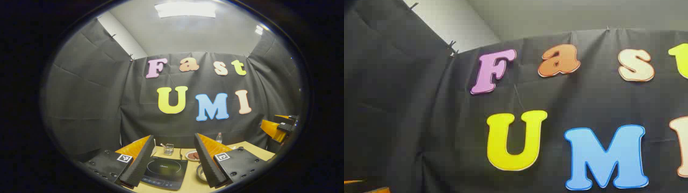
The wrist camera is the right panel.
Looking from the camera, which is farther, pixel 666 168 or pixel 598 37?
pixel 598 37

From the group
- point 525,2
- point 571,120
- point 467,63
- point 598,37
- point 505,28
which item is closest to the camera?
point 571,120

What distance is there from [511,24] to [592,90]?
2.134 meters

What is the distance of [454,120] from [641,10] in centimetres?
225.5

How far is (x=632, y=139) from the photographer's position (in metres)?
0.668

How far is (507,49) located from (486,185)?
95.5cm

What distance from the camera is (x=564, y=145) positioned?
796 mm

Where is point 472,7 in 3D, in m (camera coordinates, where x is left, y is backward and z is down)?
(0.718, -2.418, -1.384)

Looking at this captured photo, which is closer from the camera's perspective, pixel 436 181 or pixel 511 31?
pixel 436 181

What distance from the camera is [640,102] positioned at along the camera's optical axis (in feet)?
2.414

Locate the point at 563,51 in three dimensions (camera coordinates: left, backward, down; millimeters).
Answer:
(-256, -1094, -302)

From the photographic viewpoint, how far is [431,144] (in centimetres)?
107.5

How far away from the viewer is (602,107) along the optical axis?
80.2cm

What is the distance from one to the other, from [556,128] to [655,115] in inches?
17.70

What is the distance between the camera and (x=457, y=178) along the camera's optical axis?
947mm

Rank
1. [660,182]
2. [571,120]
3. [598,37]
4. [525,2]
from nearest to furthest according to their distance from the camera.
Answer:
[660,182]
[571,120]
[598,37]
[525,2]

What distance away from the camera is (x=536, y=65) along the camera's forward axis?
44.07 inches

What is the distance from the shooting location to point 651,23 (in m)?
1.865

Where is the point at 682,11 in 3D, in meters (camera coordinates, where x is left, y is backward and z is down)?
(-1.676, -1.471, -1.300)

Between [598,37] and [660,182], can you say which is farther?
[598,37]

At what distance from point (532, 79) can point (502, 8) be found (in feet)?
5.976

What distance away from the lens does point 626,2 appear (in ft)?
5.793

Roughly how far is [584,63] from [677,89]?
1.645ft
